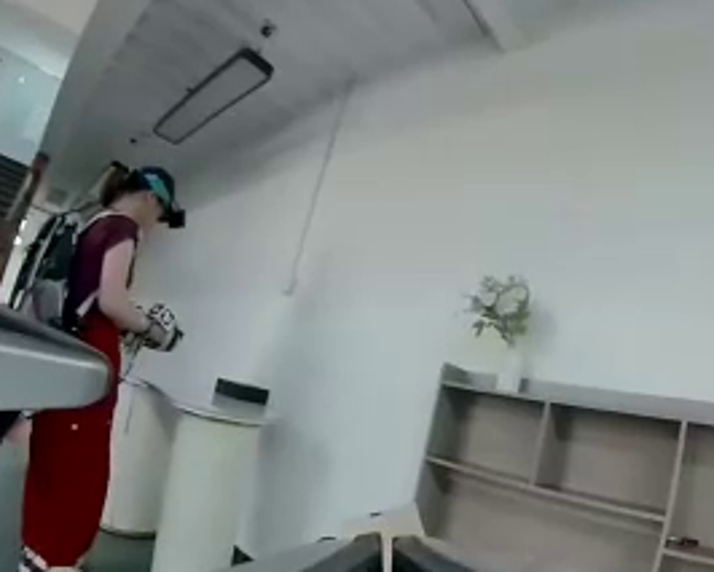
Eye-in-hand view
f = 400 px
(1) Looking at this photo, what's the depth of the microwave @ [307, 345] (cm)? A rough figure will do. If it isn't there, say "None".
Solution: None
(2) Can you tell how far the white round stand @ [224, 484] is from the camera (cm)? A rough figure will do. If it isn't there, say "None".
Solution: Approximately 127cm.
